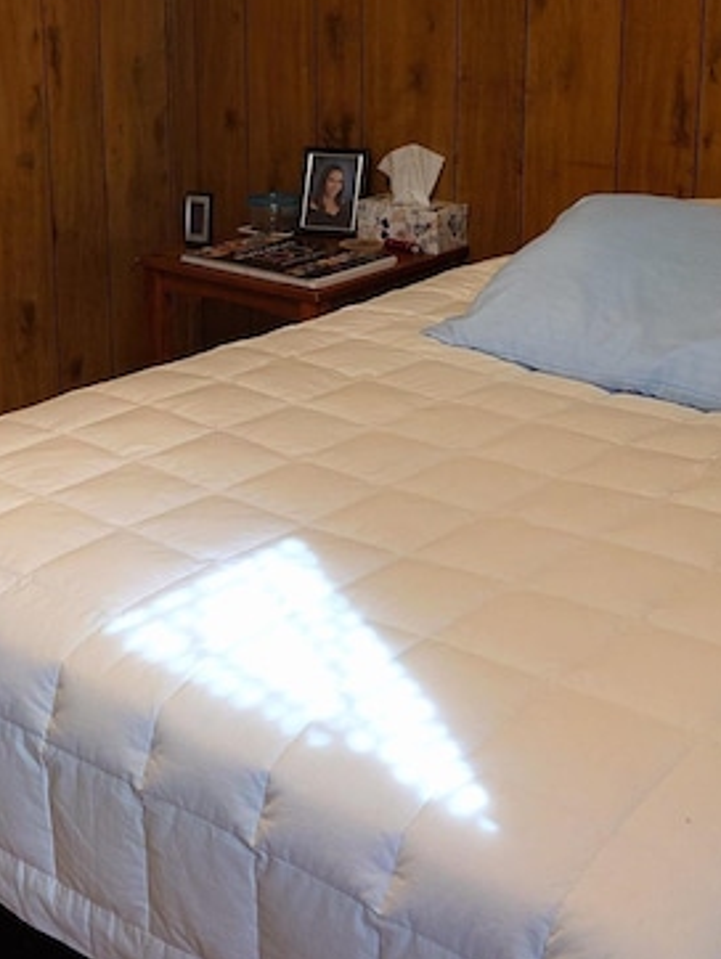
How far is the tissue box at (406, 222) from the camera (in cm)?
345.5
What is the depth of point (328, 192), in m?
3.56
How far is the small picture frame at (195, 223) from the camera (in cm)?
371.3
